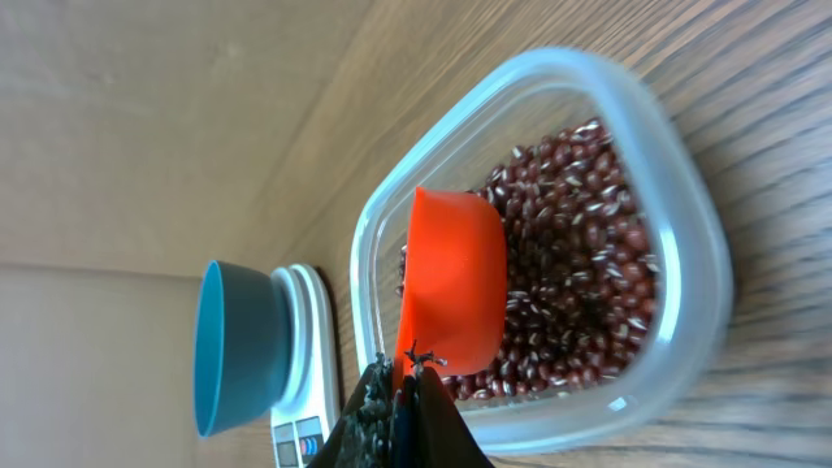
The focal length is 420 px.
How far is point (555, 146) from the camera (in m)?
0.16
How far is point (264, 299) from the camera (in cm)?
38.8
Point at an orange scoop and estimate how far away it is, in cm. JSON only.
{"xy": [455, 267], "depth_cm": 12.2}
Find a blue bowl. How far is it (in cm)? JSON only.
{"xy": [243, 325], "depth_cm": 35.8}
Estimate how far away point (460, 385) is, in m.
0.19
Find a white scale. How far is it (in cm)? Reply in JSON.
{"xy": [304, 411], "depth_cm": 39.4}
